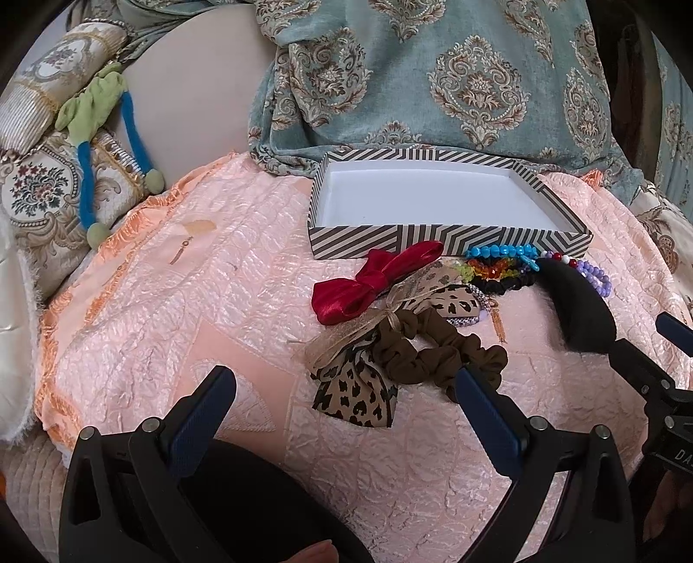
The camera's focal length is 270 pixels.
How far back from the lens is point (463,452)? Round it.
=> 12 centimeters
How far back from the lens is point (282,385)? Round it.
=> 16 centimeters
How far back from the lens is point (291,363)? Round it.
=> 17 centimeters
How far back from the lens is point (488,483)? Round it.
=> 11 centimeters
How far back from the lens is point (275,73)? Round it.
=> 38 centimeters
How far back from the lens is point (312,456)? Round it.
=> 13 centimeters
